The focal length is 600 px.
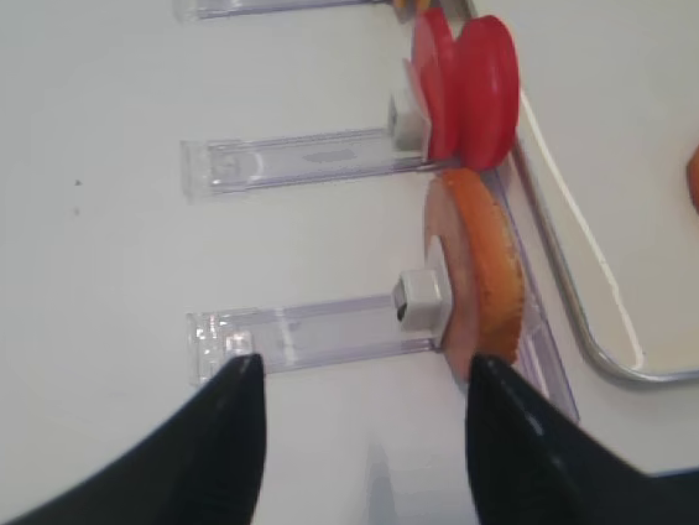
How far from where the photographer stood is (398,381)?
312mm

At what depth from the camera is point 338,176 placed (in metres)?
0.369

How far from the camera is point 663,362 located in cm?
31.9

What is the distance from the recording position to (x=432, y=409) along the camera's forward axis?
306 millimetres

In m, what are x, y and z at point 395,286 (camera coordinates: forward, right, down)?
(0.304, 0.023, 0.012)

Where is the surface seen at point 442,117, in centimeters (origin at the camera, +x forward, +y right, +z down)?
(32.2, 5.0, -7.8)

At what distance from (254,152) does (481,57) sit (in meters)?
0.149

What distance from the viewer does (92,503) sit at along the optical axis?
0.233ft

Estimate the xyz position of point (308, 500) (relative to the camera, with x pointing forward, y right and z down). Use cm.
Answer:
(28.7, -1.9, 11.0)

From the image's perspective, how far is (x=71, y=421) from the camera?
0.303 meters

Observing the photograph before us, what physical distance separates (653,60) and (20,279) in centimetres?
42.2

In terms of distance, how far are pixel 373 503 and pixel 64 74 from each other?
330mm

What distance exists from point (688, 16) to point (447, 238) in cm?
30.6

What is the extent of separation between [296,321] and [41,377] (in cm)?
12.9

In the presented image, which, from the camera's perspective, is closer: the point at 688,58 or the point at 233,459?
the point at 233,459

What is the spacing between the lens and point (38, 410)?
305 millimetres

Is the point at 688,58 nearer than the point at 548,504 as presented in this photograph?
No

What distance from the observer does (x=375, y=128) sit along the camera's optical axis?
0.385 meters

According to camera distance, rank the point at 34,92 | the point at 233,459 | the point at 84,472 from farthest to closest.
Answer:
1. the point at 34,92
2. the point at 84,472
3. the point at 233,459

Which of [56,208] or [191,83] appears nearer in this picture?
[56,208]

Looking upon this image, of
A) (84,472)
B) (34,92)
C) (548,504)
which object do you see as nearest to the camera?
(548,504)

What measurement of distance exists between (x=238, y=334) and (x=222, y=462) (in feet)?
0.770

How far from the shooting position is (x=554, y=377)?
31.2 cm
